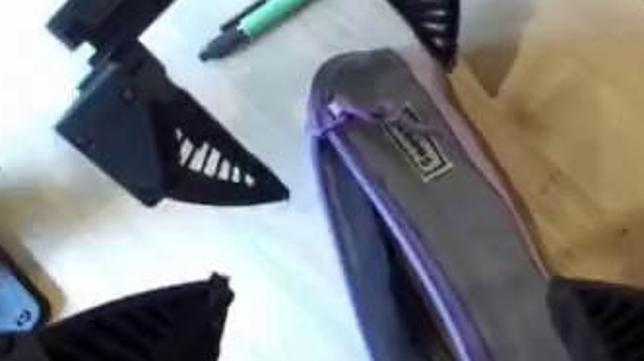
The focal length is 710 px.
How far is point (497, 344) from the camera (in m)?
0.310
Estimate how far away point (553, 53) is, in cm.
37.1
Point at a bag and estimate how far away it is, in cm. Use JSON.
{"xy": [433, 272], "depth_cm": 30.0}
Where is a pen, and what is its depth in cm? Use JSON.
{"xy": [278, 10], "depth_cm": 41.1}
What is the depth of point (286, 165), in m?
0.421
